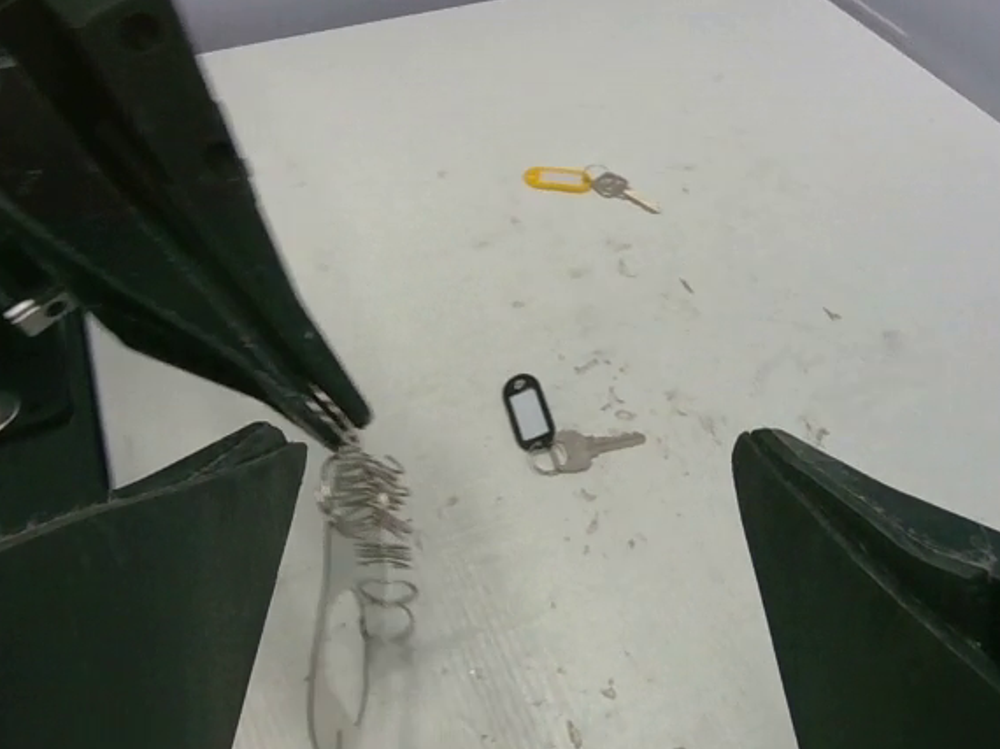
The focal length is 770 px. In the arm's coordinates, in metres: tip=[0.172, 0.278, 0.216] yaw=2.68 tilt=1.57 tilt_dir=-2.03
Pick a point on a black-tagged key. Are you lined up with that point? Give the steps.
Black-tagged key: pixel (537, 414)
Going straight down, the gripper lands at: (497, 730)
Offset right in the picture ≈ 0.018 m
Offset up in the picture ≈ 0.159 m
Picture right, in the arm's axes = (cos(yaw), sin(yaw)) = (cos(2.68), sin(2.68)) = (-0.895, 0.445)
Picture up, in the arm's axes = (-sin(yaw), cos(yaw)) = (-0.445, -0.895)
Move = offset right × picture right + offset up × picture up = 0.018 × (-0.895, 0.445) + 0.159 × (-0.445, -0.895) = (-0.087, -0.134) m
New position = tip + move = (0.172, 0.278) + (-0.087, -0.134) = (0.085, 0.144) m
Distance to move = √((-0.087)² + (-0.134)²) = 0.160 m
Lined up (within 0.02 m)? 0.160 ≥ 0.02, so no
